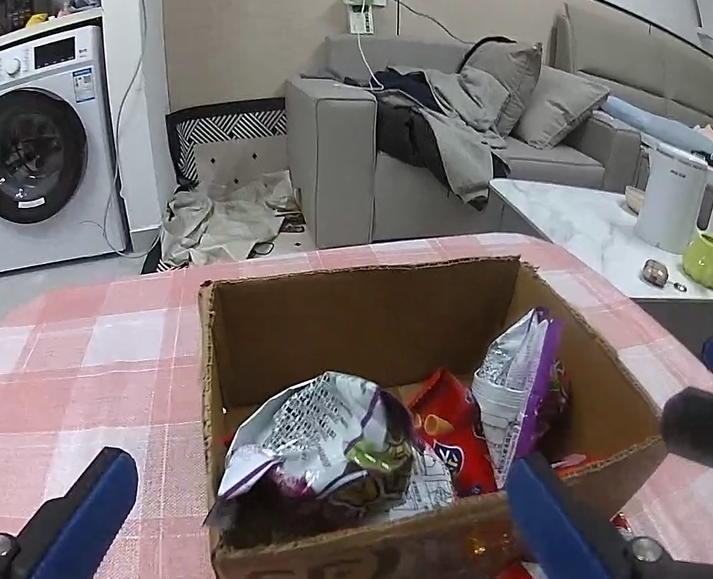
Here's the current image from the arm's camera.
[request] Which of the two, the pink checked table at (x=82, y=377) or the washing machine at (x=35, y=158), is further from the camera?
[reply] the washing machine
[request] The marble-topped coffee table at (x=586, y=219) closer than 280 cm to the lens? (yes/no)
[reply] yes
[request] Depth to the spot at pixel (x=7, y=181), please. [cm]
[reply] 139.5 cm
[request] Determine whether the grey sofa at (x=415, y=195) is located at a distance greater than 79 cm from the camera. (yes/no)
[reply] yes
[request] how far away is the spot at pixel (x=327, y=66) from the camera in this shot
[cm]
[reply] 198.0 cm
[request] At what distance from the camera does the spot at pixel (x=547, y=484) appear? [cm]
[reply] 8.9 cm
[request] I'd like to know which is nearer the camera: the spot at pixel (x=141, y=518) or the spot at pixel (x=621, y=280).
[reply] the spot at pixel (x=141, y=518)
